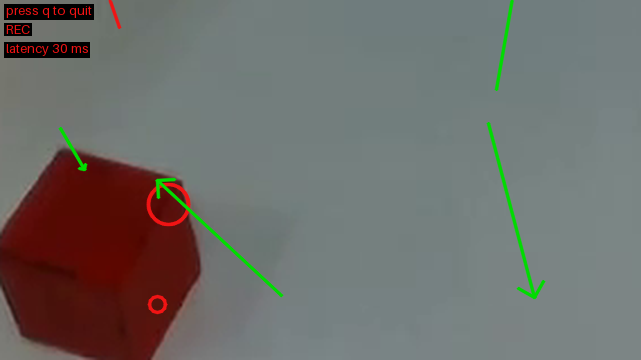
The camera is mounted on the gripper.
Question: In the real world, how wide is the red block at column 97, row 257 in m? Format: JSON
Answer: {"estimate_m": 0.066}

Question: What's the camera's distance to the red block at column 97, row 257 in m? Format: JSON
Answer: {"estimate_m": 0.428}

